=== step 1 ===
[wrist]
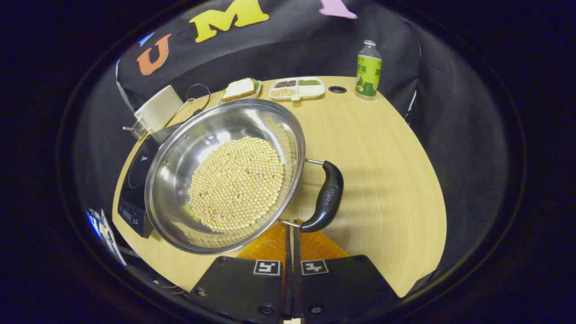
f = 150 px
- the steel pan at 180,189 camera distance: 215 mm
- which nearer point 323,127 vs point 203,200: Point 203,200
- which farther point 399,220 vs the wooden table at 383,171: The wooden table at 383,171
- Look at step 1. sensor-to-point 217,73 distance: 507 mm
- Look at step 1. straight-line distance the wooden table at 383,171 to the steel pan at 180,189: 357 mm
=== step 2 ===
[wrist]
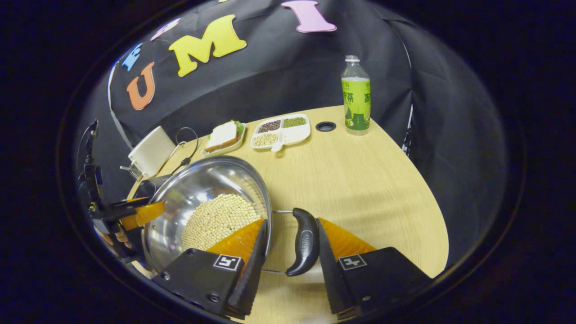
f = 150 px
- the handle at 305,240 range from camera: 103 mm
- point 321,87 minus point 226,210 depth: 303 mm
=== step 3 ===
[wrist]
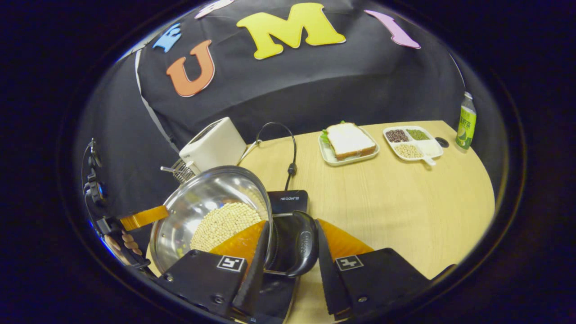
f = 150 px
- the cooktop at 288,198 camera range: 246 mm
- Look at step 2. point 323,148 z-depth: 304 mm
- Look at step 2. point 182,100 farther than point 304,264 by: 413 mm
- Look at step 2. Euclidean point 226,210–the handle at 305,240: 175 mm
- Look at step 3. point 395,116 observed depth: 485 mm
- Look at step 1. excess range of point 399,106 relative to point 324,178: 364 mm
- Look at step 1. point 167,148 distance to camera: 217 mm
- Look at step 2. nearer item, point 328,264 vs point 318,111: Point 328,264
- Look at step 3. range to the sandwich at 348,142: 344 mm
